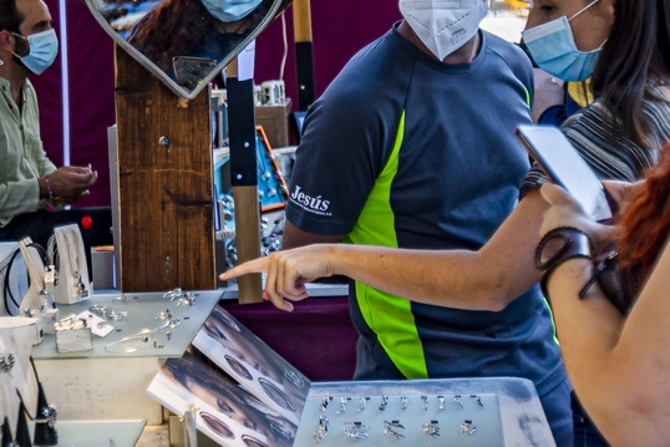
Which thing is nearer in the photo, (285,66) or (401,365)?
(401,365)

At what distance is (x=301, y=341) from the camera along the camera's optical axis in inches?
116

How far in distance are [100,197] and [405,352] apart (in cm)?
410

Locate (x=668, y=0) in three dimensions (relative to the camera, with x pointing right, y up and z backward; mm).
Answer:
(542, 363, -1753)

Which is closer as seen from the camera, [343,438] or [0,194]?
[343,438]

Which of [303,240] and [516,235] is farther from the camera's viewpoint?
[303,240]

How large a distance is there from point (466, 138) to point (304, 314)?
855mm

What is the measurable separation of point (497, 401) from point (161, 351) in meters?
0.68

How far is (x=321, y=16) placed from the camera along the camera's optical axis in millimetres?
7503

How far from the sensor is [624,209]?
128cm

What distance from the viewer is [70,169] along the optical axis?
3106 mm

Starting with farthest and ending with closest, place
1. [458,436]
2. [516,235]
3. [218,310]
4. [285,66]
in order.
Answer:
[285,66]
[218,310]
[458,436]
[516,235]

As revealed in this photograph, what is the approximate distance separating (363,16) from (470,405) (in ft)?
18.6

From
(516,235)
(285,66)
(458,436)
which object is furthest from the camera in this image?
(285,66)

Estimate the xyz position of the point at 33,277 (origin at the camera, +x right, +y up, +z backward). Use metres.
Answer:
(-0.58, -0.10, -2.08)

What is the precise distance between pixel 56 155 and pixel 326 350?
9.65ft

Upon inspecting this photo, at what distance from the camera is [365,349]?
2438 mm

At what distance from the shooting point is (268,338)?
2.90 m

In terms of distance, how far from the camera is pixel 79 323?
204cm

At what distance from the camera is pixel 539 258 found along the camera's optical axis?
1.32 m

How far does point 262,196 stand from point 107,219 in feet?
2.15

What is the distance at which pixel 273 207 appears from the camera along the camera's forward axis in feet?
12.4

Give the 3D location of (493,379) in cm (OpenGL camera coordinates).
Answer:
(33, -33, -228)
